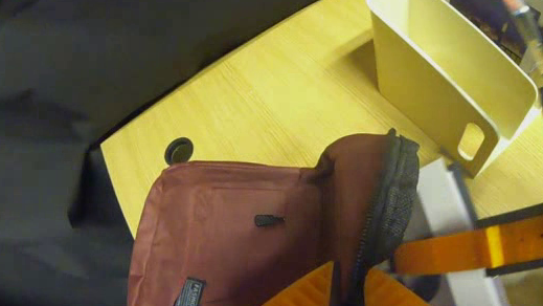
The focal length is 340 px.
**What's the distance from my viewpoint to pixel <190, 283>?**
Approximately 34.8 centimeters

**Please tell me the depth of pixel <240, 114> as seen from the camera.**
Approximately 56.7 centimeters

**closer one? pixel <218, 47> / pixel <138, 290>**
Pixel <138, 290>

